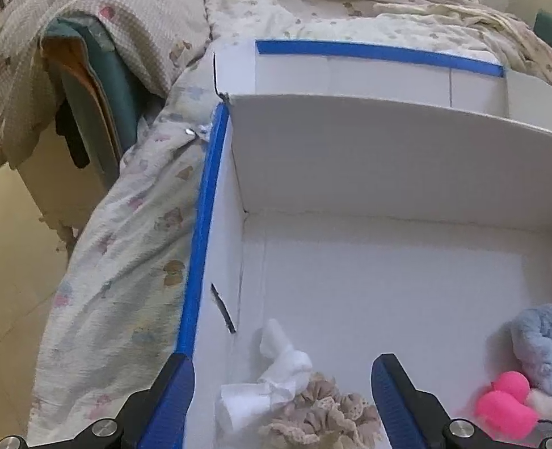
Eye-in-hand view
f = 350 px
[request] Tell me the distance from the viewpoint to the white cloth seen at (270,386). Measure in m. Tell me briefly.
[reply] Somewhere near 0.194 m.
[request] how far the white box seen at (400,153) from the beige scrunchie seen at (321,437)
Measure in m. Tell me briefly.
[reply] Roughly 0.193 m in a straight line.
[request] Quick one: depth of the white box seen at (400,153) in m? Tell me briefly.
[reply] About 0.233 m from the camera.
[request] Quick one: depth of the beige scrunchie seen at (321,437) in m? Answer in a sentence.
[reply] I'd estimate 0.174 m.
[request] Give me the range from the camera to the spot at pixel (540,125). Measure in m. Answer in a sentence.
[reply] I'd estimate 0.319 m.
